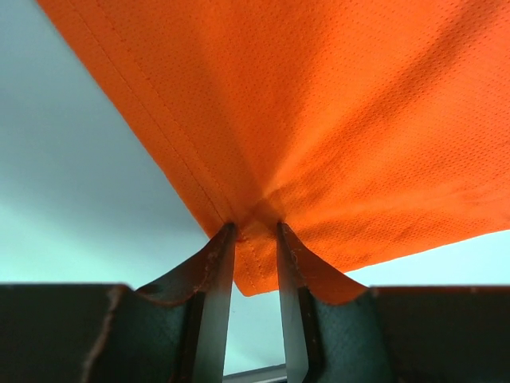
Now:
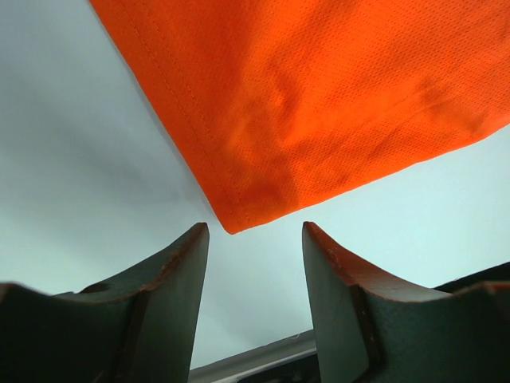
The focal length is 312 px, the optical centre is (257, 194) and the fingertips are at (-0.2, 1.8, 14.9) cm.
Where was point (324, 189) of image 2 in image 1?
[345, 264]
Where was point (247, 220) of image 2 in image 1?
[265, 285]
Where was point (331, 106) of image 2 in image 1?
[360, 199]
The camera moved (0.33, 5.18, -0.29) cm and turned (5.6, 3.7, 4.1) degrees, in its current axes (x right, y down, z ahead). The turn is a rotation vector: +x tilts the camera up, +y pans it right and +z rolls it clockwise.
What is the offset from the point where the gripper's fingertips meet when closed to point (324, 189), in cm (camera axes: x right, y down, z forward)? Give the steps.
Match in image 1: (345, 264)
Lens distortion: small
Without the rotation = (345, 264) rotated by (-5.6, -3.7, -4.1) degrees = (331, 289)
Parallax in y = 289 − 189 = 100 px
Pixels from centre = 289 − 194 = 95 px
Depth = (focal length × move down − pixels from centre × move ahead) / parallax = (312 × 5.18 − 95 × (-0.29)) / 100 = (1616.16 − (-27.55)) / 100 = 1643.71 / 100 = 16.4 cm
Right of the camera = (x − centre x) × depth / focal length = (324 − 257) × 16.4 / 312 = 3.5 cm
Down from the camera = (y − centre y) × depth / focal length = (189 − 194) × 16.4 / 312 = -0.3 cm
From the fingertips = (right, down, depth) − fingertips = (3.5, -0.3, 16.4) − (-0.2, 1.8, 14.9) = (3.7, -2.1, 1.5) cm
Between the fingers? no
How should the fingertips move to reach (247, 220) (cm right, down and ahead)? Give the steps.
Match in image 1: (265, 285)
Lens distortion: small
Without the rotation = (265, 285) rotated by (-5.6, -3.7, -4.1) degrees = (253, 319)
Parallax in y = 319 − 220 = 99 px
Pixels from centre = 319 − 194 = 125 px
Depth = (focal length × move down − pixels from centre × move ahead) / parallax = (312 × 5.18 − 125 × (-0.29)) / 99 = (1616.16 − (-36.25)) / 99 = 1652.41 / 99 = 16.7 cm
Right of the camera = (x − centre x) × depth / focal length = (247 − 257) × 16.7 / 312 = -0.5 cm
Down from the camera = (y − centre y) × depth / focal length = (220 − 194) × 16.7 / 312 = 1.4 cm
From the fingertips = (right, down, depth) − fingertips = (-0.5, 1.4, 16.7) − (-0.2, 1.8, 14.9) = (-0.3, -0.4, 1.8) cm
Between the fingers? maybe
